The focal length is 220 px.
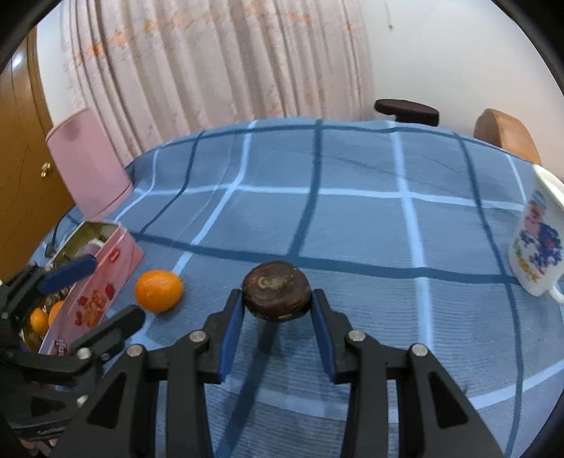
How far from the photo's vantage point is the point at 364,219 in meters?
0.19

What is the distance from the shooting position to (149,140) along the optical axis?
835mm

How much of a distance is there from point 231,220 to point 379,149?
0.20 meters

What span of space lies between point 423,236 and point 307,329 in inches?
5.16

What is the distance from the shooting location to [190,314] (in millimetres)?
155

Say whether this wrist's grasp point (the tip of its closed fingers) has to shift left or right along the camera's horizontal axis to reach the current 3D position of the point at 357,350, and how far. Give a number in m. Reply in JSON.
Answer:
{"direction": "right", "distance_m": 0.030}

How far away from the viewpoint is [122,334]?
0.09 meters

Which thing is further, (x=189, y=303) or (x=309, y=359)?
(x=189, y=303)

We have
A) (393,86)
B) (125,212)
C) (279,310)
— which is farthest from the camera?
(393,86)

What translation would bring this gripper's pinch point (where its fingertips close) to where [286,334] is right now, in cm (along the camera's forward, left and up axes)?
(0.3, -0.6, -2.5)

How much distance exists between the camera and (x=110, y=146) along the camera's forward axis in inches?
12.53

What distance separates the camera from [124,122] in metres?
0.70

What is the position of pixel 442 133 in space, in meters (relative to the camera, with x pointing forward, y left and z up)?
(0.199, -0.228, 0.147)

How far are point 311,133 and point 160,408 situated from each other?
13.15 inches

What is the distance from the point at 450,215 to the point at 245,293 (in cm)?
21.4

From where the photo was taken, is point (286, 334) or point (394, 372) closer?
point (394, 372)

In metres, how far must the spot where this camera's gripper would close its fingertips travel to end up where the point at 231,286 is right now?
0.05

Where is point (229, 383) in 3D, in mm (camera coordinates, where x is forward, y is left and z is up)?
(113, 29, -90)

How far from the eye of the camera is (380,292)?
0.450 feet

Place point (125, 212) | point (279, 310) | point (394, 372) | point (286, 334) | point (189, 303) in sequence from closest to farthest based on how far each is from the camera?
point (394, 372), point (279, 310), point (286, 334), point (189, 303), point (125, 212)

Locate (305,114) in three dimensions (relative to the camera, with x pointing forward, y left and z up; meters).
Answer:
(1.396, -0.221, 0.940)

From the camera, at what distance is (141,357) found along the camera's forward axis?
0.198 feet

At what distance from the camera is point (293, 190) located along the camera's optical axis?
0.810 feet

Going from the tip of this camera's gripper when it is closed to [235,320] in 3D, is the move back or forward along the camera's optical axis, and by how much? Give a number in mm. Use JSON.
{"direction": "back", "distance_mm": 34}

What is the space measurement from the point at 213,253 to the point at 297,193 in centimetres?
11.4

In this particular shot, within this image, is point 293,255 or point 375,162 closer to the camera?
point 293,255

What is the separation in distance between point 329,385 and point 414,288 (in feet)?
0.30
